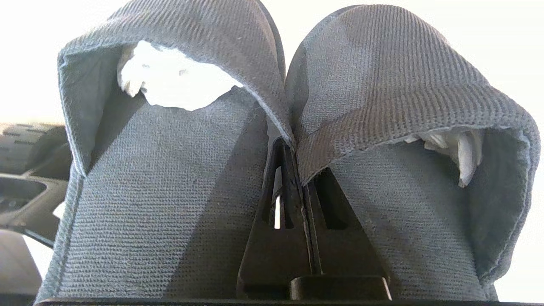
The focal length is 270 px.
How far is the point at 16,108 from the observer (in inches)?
16.72

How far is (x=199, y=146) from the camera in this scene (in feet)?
0.490

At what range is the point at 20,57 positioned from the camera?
387 mm

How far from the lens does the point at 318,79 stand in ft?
0.487

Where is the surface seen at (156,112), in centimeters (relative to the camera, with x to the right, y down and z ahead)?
(-6.3, -2.4, 14.9)

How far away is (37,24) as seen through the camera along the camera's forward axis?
365mm

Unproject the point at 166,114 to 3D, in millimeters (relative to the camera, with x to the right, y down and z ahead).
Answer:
(-58, -23, 151)

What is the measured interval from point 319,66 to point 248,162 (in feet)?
0.217

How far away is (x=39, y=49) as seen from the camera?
381mm

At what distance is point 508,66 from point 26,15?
26.37 inches

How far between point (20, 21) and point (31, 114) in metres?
0.139

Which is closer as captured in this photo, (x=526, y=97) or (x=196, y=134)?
(x=196, y=134)

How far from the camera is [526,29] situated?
36.8cm

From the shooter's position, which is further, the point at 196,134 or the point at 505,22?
the point at 505,22

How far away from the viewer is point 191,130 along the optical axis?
15.2cm

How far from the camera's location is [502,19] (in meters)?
0.361

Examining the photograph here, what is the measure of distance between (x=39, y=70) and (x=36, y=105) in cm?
5.9

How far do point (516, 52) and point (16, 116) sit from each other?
29.71 inches

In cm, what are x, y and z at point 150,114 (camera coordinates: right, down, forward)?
(-6.6, -2.3, 14.8)

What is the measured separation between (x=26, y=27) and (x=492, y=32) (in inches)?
24.87
